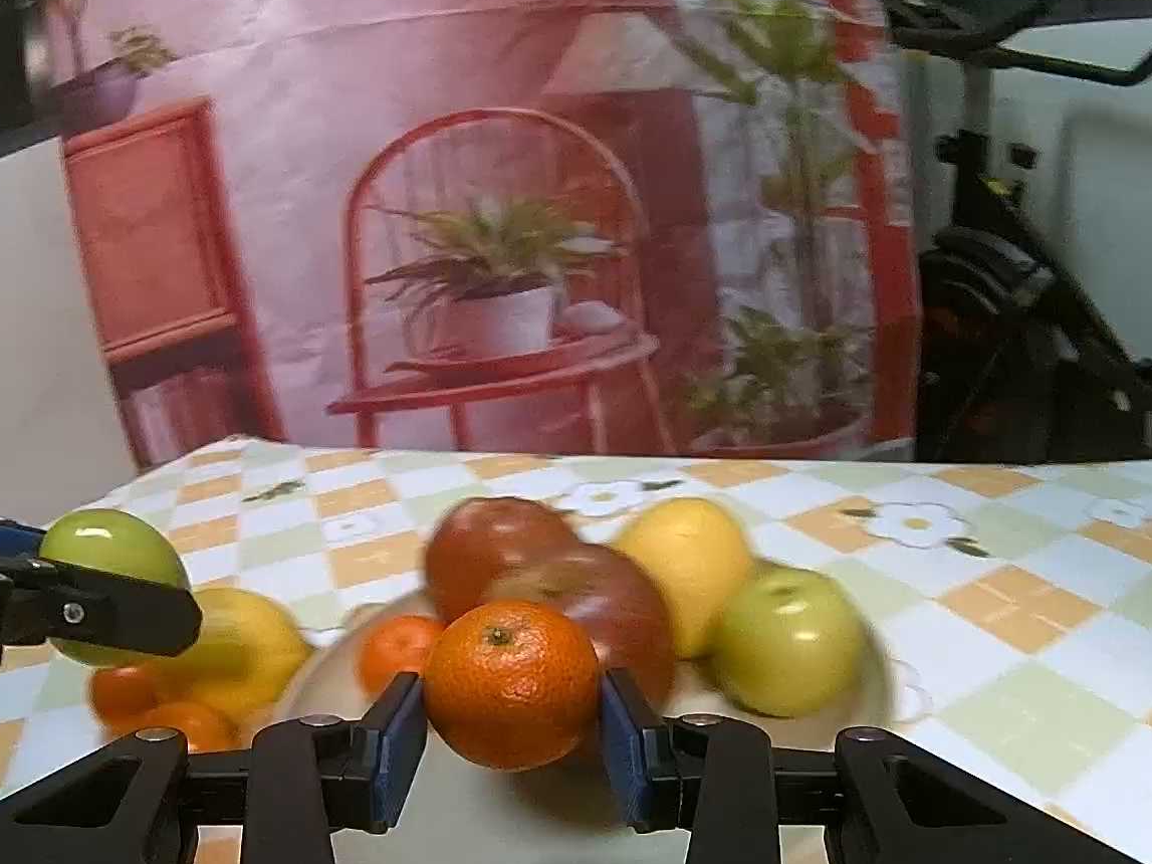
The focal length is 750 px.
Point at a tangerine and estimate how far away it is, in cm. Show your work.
Position in the image: (509, 676)
Endpoints: (424, 685), (597, 685)
Apparent size = 597 - 424 = 173 px
Physical size ≈ 3.1 cm
Depth = focal length · physical size / apparent size = 750 · 3.1 / 173 = 13.4 cm
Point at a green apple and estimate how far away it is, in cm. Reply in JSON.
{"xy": [788, 640], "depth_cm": 20.4}
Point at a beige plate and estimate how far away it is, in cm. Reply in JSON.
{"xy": [476, 830], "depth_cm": 20.2}
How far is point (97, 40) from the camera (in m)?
0.69
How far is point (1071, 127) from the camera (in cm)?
95.4
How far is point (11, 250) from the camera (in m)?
1.00
